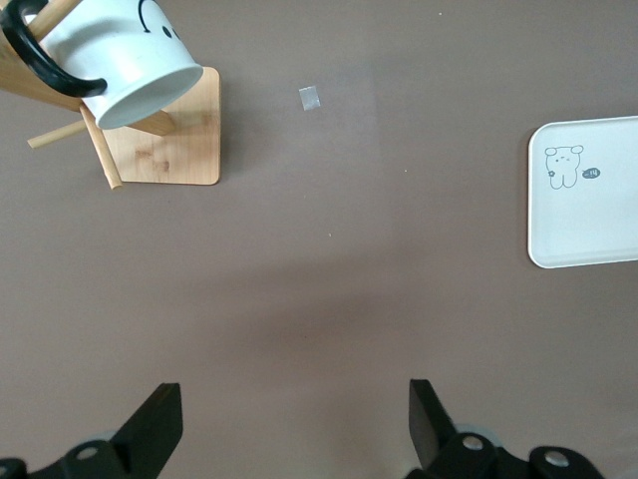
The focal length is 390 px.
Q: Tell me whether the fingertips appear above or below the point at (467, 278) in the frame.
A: below
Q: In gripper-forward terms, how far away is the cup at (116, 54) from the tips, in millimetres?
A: 112 mm
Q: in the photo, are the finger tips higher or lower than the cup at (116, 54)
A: lower
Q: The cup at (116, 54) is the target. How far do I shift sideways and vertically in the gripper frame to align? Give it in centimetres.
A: left by 13.0 cm / up by 18.2 cm
